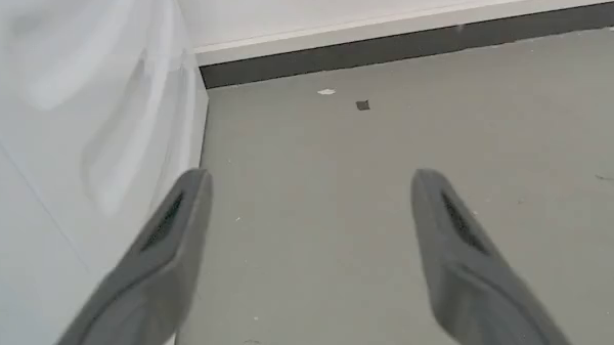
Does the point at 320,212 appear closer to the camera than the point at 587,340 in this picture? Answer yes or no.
no
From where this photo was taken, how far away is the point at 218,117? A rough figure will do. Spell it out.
seventy-two centimetres
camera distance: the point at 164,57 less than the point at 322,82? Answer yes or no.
yes
